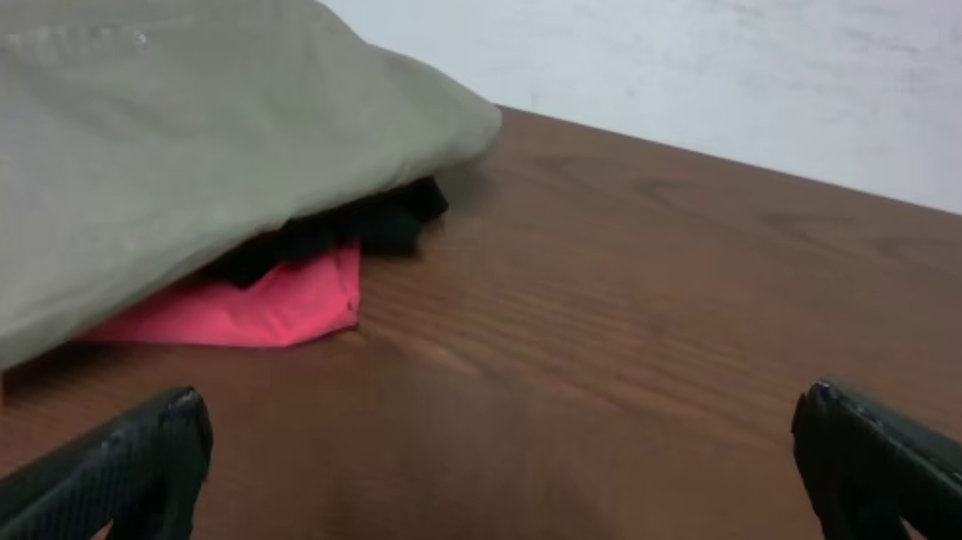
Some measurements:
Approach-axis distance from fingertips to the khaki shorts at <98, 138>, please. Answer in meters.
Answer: 0.191 m
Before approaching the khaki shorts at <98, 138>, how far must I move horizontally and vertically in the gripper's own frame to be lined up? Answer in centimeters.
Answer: 18.3 cm to the left, then 2.7 cm down
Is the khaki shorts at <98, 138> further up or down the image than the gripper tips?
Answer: up
